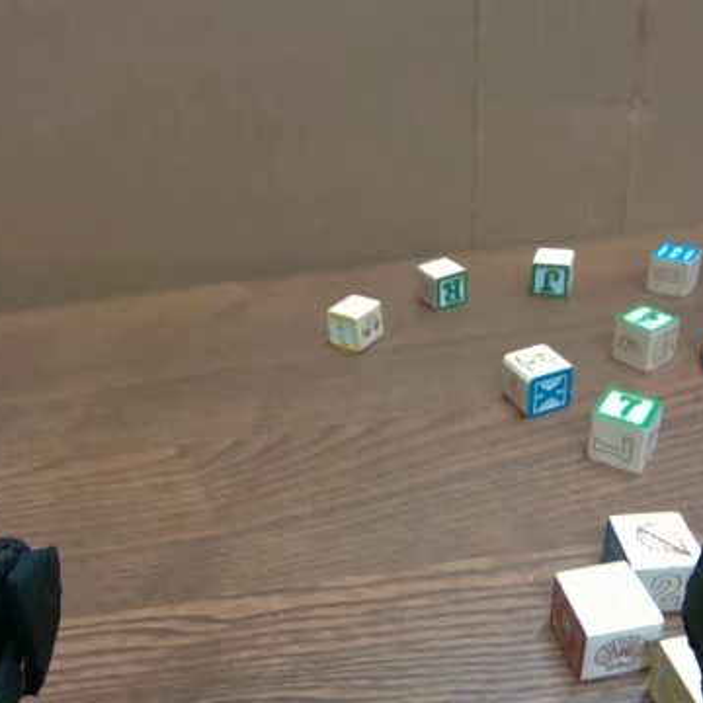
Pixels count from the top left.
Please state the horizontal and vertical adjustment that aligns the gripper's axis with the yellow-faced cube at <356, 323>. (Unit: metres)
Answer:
0.006 m to the right, 0.112 m down
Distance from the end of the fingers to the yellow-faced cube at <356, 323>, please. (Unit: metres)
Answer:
0.372 m
